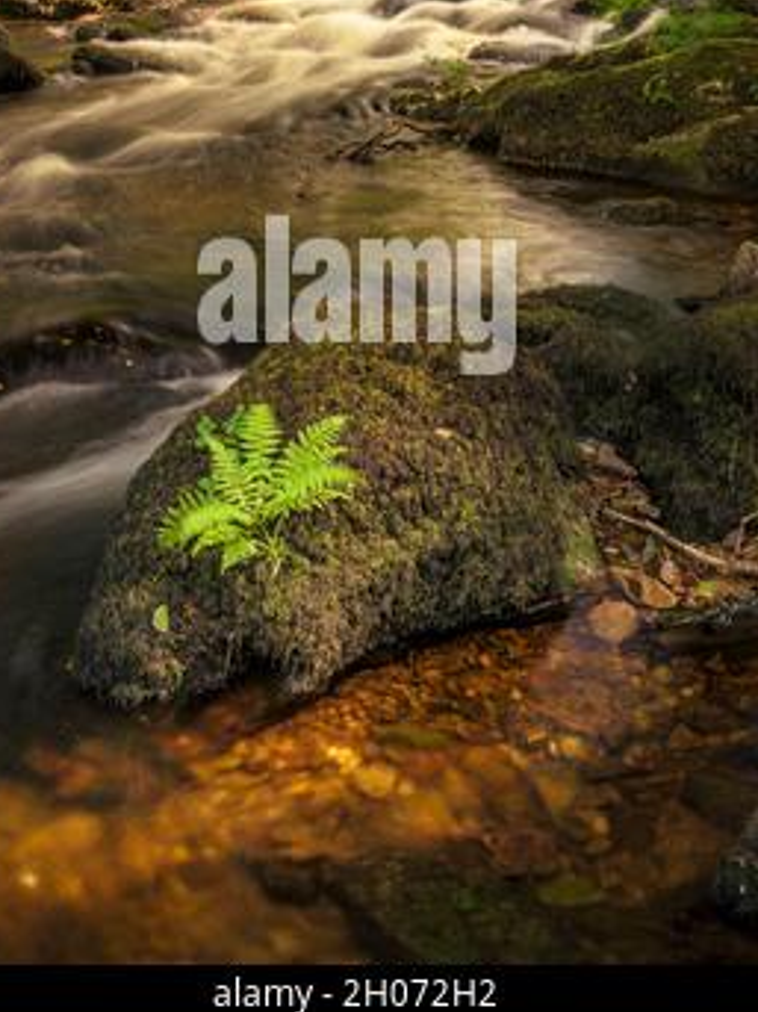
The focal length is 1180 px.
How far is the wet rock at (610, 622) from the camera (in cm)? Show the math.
Opposite edges: (585, 621), (640, 621)
True size: about 15.8 cm
Size in the image = 640 - 585 = 55 px
Distance = focal length * true size / size in the image = 1180 * 15.8 / 55 = 339.0 cm
